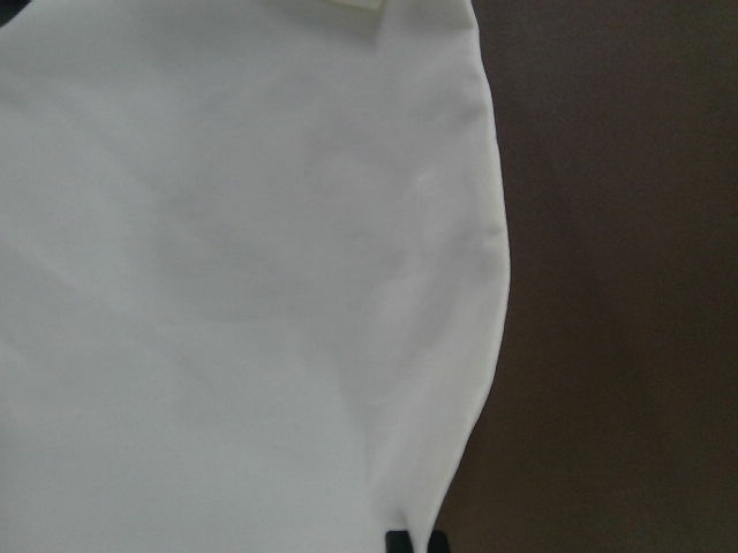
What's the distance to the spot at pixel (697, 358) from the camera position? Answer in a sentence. Judging by eye, the spot at pixel (697, 358) is 19.1 cm from the camera.
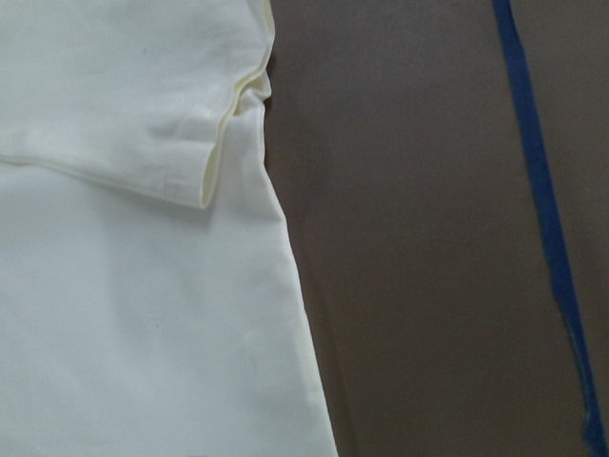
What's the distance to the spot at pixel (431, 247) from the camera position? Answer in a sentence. Judging by eye, the spot at pixel (431, 247) is 21.0 cm from the camera.
